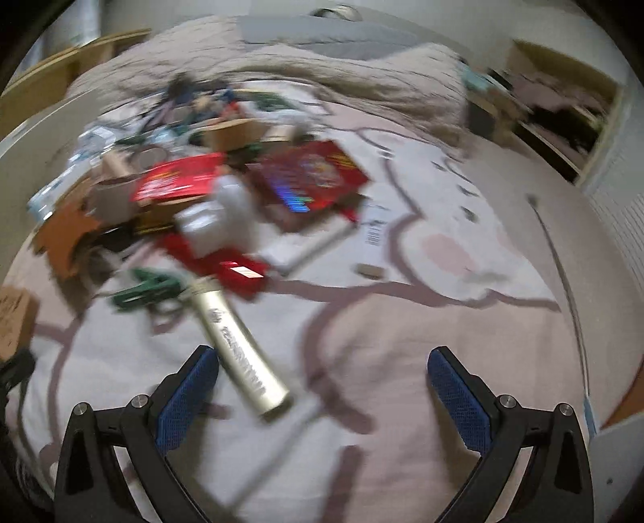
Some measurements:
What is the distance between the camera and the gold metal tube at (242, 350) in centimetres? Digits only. 10.8
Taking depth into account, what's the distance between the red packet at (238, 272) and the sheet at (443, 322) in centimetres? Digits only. 12.3
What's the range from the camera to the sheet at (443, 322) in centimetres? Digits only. 13.4
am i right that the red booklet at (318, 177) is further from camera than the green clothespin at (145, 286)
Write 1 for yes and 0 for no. 1
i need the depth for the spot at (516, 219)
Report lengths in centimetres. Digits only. 28.5
